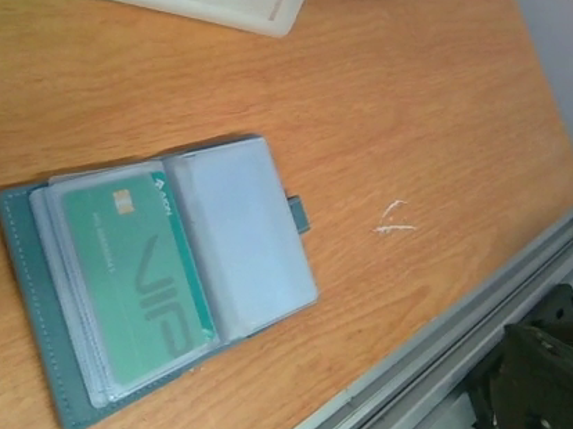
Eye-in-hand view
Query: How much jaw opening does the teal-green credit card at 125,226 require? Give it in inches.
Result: roughly 2.0 in
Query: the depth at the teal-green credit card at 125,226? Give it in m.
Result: roughly 0.246 m
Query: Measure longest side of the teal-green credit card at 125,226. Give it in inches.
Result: roughly 3.4 in
